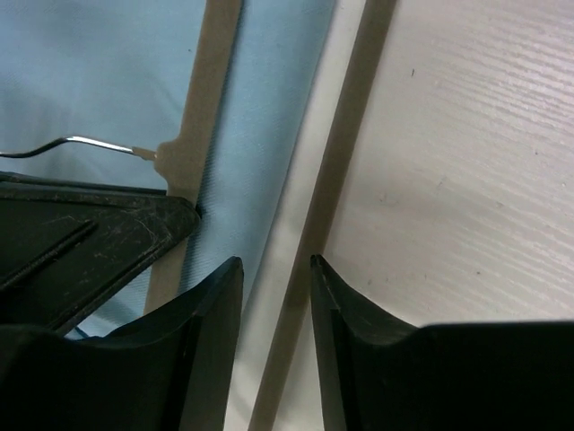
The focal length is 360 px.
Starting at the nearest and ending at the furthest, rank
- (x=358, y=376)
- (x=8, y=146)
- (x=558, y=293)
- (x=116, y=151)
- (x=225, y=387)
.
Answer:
(x=358, y=376) → (x=225, y=387) → (x=558, y=293) → (x=116, y=151) → (x=8, y=146)

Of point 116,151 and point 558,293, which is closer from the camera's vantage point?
point 558,293

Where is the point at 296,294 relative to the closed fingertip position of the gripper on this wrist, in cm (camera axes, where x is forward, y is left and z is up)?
(3.3, -0.9, -2.0)

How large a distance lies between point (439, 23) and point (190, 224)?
0.126 m

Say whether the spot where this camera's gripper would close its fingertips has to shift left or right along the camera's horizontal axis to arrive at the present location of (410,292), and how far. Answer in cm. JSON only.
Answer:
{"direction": "right", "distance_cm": 5.9}

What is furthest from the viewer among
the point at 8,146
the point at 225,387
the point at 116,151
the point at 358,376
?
the point at 8,146

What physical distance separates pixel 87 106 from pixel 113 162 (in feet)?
0.128

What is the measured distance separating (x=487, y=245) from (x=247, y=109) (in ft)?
0.379

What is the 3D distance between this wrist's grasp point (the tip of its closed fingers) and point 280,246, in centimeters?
3.7

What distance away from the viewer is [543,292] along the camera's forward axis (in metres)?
0.133

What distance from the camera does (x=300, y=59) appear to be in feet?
0.505

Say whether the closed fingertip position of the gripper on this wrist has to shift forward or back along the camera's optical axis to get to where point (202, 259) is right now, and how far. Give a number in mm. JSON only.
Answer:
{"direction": "forward", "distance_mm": 23}

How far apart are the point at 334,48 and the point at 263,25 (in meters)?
0.033

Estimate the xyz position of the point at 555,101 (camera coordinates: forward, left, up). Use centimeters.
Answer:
(12.4, -9.4, 4.1)

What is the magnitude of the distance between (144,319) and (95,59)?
176 millimetres

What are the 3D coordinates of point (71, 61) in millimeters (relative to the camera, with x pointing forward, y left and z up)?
(207, 128, 92)

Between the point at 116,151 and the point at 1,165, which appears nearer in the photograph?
the point at 116,151

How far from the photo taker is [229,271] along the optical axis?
4.82 inches

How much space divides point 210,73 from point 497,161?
12.3cm

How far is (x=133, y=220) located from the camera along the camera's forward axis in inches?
5.12

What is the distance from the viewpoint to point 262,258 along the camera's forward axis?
7.55 inches

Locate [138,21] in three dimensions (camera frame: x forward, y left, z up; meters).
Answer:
(0.179, 0.077, 0.100)

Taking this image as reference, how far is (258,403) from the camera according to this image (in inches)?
7.98

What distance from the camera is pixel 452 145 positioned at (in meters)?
0.141

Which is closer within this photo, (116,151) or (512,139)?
(512,139)

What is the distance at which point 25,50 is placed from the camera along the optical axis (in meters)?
0.223

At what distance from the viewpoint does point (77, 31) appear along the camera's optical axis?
0.660 ft
